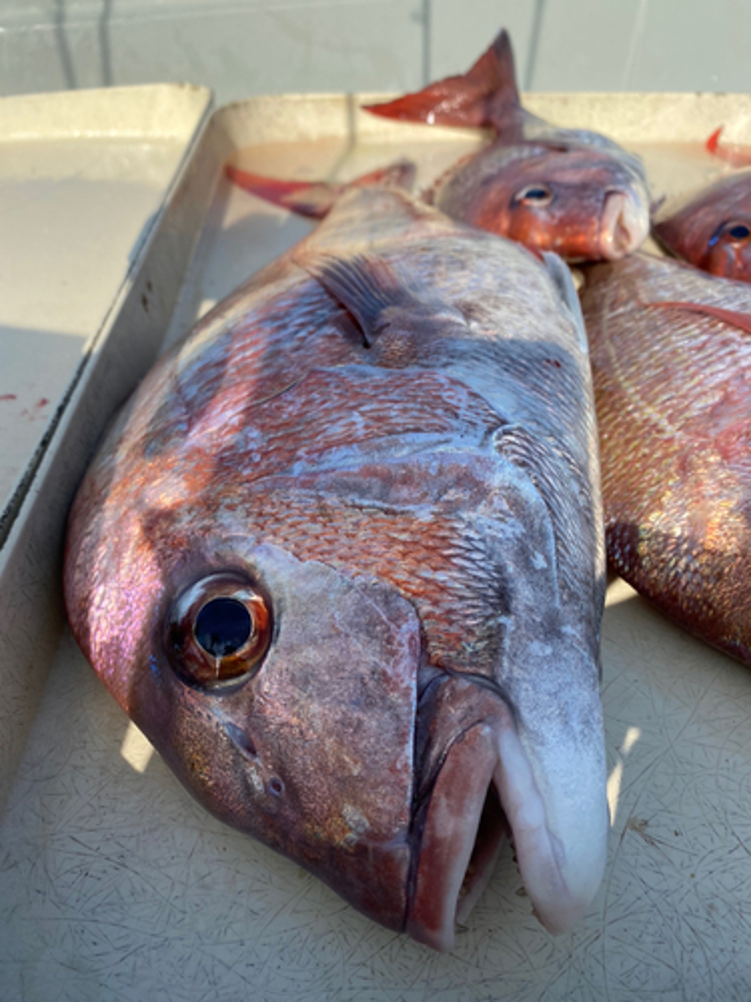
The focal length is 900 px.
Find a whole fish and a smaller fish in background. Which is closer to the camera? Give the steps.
Whole fish: at (371, 566), depth: about 26.2 cm
Smaller fish in background: at (531, 167), depth: about 58.6 cm
Compare the depths: 26.2 < 58.6
Closer: whole fish
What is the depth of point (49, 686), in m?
0.367
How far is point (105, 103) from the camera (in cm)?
72.2
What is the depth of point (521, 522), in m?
0.281
